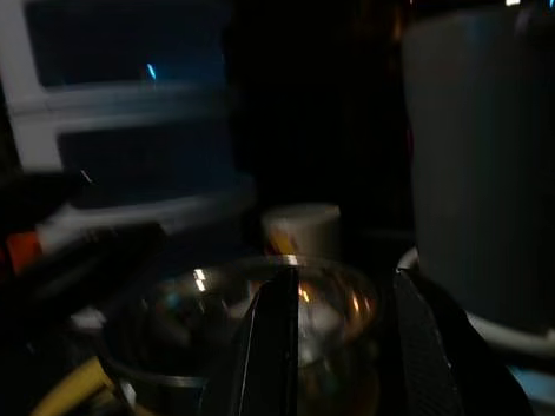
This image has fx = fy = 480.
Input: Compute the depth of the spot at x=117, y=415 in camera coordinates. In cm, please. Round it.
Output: The camera is 30 cm from the spot at x=117, y=415.
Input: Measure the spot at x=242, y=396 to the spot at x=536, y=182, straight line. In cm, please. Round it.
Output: Close to 30 cm.
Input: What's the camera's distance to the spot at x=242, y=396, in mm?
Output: I'd estimate 70 mm.
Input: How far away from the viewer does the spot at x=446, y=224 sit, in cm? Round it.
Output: Somewhere near 34 cm.
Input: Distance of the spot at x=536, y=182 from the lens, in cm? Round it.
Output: Roughly 30 cm.
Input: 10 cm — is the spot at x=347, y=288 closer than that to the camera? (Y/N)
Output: N.
